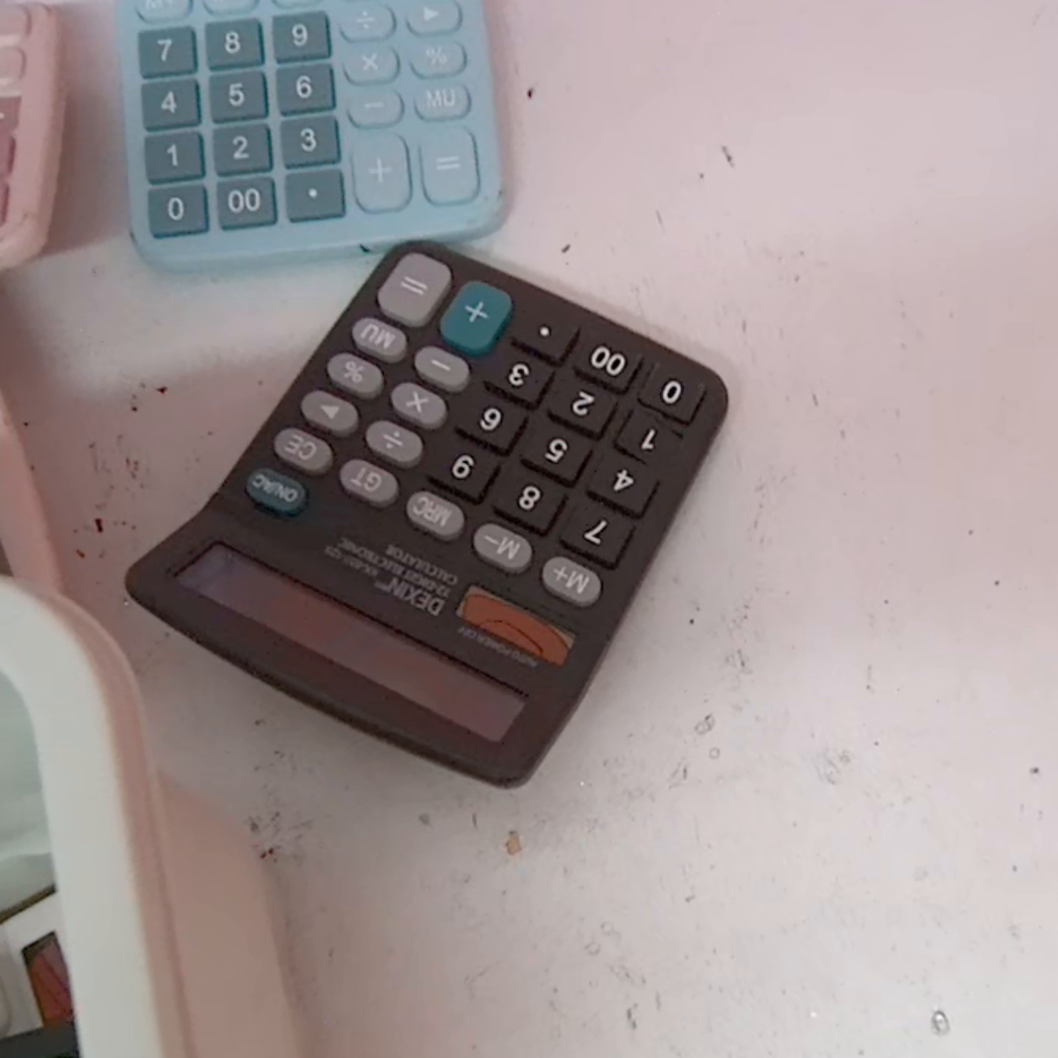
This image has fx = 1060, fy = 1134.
Operator: the black calculator at (408, 566), width
In centimeters, please.
Robot: Something like 11.8 centimetres.
Operator: What's the camera's distance to the black calculator at (408, 566)? In centimeters, please.
Robot: It's about 29.6 centimetres away.
